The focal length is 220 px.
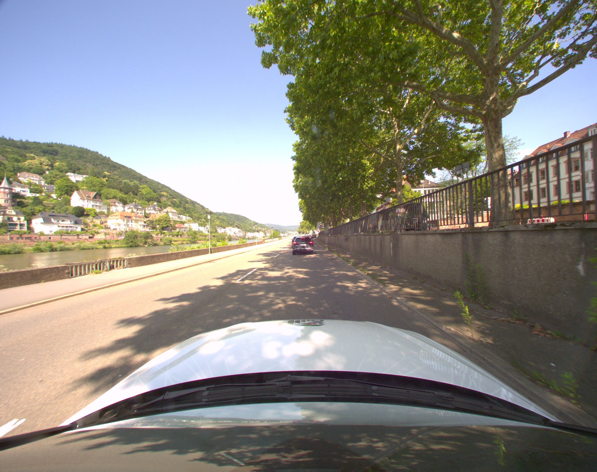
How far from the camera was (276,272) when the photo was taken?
375 inches

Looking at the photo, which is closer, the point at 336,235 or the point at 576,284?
the point at 576,284

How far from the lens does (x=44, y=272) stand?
27.7ft

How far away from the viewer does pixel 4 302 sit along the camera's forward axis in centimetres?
583

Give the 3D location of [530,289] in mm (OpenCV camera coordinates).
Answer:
(3325, 788, 3262)

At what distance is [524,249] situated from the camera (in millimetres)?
3345

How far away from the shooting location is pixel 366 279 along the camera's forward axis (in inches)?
299

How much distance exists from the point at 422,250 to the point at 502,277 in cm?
255

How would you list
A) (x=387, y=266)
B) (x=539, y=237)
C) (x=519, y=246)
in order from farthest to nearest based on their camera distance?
(x=387, y=266)
(x=519, y=246)
(x=539, y=237)

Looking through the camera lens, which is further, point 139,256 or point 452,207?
point 139,256

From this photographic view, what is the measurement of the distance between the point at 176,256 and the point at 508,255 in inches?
738

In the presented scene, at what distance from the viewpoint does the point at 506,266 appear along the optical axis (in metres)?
3.66

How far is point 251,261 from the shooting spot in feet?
48.0

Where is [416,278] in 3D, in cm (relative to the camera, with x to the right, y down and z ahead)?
(339, 130, 669)

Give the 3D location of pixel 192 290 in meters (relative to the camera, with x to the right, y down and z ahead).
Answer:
(-3.26, 1.65, 6.64)

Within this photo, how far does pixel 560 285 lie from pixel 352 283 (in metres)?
4.65

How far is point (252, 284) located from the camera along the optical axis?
24.4 ft

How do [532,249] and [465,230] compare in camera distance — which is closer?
[532,249]

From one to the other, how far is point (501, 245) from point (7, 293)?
1280 cm

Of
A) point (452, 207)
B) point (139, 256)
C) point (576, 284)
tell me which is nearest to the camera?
point (576, 284)

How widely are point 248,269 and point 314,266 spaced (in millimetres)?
3355

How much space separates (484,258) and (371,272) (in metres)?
3.73

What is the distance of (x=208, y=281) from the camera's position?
8.11 meters
